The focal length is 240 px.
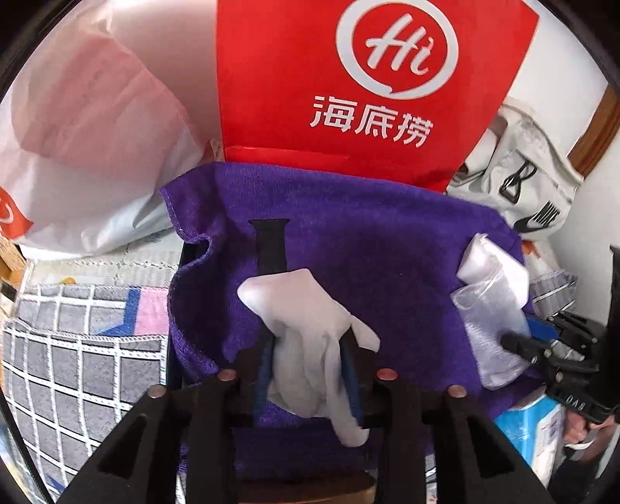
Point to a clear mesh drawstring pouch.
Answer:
[492, 321]

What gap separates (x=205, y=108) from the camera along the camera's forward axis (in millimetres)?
145

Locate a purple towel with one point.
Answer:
(387, 252)

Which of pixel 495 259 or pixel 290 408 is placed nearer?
pixel 290 408

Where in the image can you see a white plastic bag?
(78, 135)

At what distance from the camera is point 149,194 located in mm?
136

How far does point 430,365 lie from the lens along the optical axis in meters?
0.157

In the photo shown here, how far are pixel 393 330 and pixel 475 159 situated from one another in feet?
0.697

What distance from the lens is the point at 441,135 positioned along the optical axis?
151 mm

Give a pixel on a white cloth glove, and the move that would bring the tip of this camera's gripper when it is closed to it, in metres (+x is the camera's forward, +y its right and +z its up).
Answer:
(302, 306), offset (-0.022, -0.001, 0.018)

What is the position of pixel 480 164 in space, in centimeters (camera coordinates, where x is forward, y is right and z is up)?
(19.8, 19.9, 12.0)

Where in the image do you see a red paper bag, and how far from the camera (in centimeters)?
(348, 78), 11.4 centimeters

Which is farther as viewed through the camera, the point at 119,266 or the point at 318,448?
the point at 119,266

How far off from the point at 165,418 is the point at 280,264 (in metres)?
0.134

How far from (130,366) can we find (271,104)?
20.6 centimetres

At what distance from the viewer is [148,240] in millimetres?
168

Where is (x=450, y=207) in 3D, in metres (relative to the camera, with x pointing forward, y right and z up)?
(0.209, 0.150, 0.064)

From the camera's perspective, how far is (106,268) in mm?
147

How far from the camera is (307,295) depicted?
11.2 centimetres

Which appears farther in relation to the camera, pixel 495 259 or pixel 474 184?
pixel 474 184

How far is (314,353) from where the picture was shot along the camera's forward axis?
0.337ft

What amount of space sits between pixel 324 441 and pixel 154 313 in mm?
143
